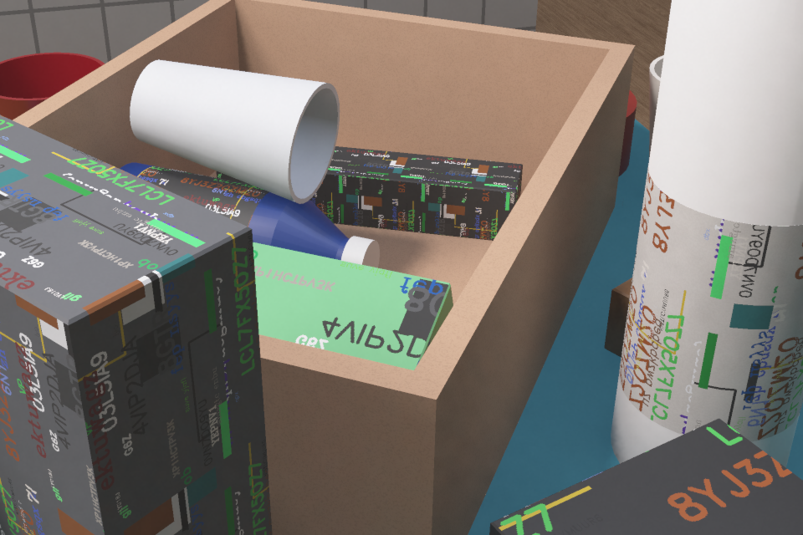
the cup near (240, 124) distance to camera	620 millimeters
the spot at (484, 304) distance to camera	471 millimeters
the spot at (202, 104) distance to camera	630 millimeters
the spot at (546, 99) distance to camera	762 millimeters
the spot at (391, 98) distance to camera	804 millimeters
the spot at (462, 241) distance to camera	749 millimeters
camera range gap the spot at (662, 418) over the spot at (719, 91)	86 millimeters
